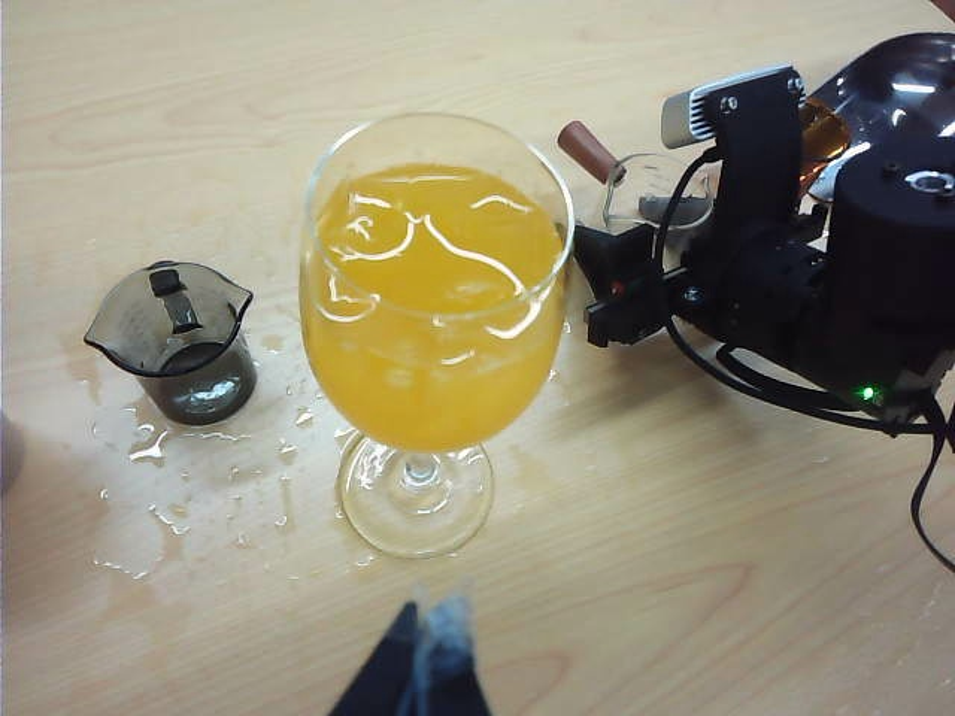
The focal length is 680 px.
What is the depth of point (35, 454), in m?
0.319
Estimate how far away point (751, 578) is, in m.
0.332
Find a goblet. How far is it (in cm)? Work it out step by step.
Position in the image: (433, 299)
Opposite edges: (301, 323), (556, 349)
Apparent span = √((556 - 301)² + (349 - 323)²) = 256 px
True span ≈ 7.1 cm
Depth = focal length × true span / apparent span = 680 × 7.1 / 256 = 18.9 cm
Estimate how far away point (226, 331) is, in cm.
34.2
